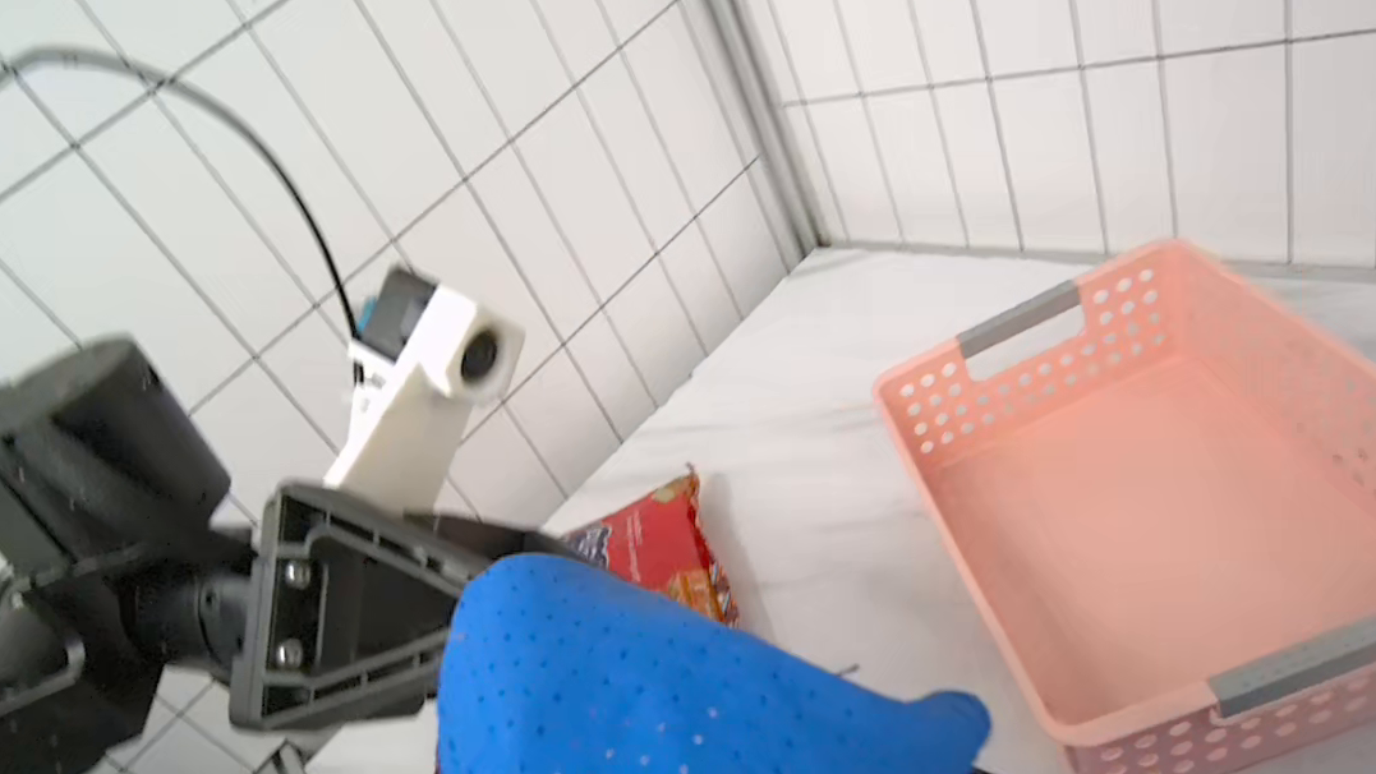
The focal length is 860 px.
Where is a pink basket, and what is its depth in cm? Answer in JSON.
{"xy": [1250, 554], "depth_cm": 46.5}
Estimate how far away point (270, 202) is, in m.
0.643
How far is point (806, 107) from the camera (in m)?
0.867
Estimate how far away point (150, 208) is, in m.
0.597
